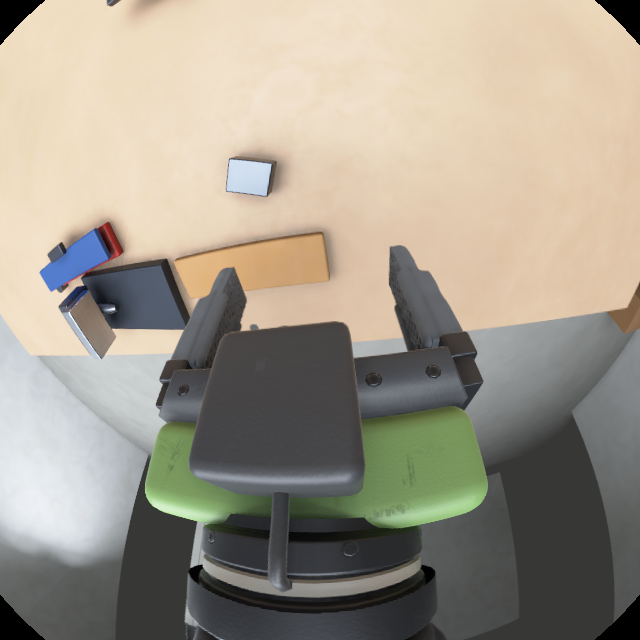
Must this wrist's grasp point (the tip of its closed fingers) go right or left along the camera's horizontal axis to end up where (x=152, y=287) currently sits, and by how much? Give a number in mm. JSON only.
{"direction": "left", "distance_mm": 259}

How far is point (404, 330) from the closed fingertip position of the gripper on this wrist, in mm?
66

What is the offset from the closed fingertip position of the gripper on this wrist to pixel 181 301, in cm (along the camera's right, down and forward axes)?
(-22.2, -0.2, 21.8)

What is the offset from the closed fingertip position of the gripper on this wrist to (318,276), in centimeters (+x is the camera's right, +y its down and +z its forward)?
(0.2, -2.9, 17.7)

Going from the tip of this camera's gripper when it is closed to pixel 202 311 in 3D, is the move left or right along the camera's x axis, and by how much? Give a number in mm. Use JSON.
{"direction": "left", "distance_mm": 55}

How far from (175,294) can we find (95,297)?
20.1 centimetres

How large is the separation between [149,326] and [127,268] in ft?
0.398

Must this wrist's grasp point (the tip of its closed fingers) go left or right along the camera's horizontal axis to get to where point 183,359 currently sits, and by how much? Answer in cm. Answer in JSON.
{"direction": "left", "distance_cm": 5.3}

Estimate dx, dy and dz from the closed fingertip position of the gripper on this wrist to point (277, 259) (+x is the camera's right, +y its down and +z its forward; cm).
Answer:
(-5.0, -4.9, 16.2)

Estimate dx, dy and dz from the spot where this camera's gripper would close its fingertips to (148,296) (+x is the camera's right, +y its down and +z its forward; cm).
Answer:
(-27.6, -1.0, 19.4)

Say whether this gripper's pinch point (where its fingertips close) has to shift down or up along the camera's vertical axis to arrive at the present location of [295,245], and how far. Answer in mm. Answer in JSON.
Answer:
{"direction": "up", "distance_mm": 63}

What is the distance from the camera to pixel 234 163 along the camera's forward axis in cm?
22.5

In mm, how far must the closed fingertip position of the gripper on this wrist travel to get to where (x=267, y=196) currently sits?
154

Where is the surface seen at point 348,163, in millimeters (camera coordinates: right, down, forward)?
(32, -176, 247)

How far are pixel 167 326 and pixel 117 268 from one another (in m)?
0.138

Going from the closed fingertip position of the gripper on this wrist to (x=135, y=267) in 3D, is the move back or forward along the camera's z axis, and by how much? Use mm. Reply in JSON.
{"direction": "forward", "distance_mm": 160}

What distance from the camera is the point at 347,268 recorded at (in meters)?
0.339

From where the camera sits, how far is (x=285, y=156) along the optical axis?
0.243m

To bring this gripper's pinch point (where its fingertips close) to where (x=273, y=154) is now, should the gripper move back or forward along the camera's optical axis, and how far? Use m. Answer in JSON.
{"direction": "forward", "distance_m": 0.085}

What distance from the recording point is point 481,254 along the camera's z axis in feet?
1.018
